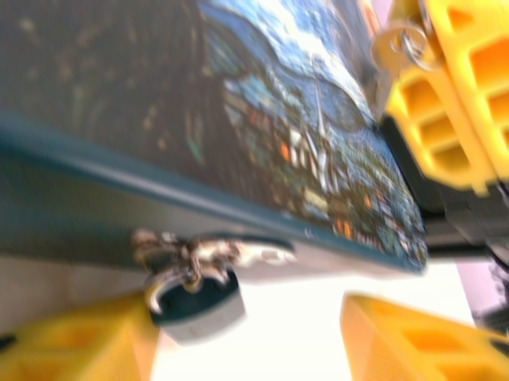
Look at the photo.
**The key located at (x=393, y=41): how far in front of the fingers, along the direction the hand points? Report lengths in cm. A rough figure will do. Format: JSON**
{"answer_cm": 3}

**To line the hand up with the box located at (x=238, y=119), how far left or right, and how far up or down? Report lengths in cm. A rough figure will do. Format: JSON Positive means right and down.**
{"right_cm": 0, "down_cm": -6}

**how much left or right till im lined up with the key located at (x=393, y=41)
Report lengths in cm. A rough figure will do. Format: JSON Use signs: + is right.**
{"right_cm": 4}

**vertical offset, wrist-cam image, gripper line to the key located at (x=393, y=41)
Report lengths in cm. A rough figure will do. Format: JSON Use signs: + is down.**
{"down_cm": -7}

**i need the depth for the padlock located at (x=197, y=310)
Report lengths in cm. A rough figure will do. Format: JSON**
{"answer_cm": 8}

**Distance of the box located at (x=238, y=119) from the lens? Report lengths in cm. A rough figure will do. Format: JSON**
{"answer_cm": 5}

